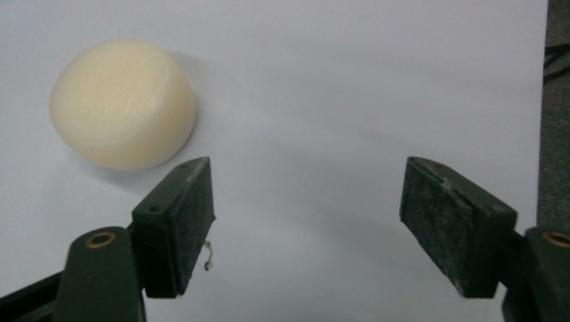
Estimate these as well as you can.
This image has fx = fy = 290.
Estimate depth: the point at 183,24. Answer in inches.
7.5in
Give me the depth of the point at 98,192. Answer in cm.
15.8cm
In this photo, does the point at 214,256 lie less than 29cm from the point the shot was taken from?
yes
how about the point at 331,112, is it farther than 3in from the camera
yes
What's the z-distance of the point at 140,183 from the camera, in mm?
157mm
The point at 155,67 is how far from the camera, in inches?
5.4in
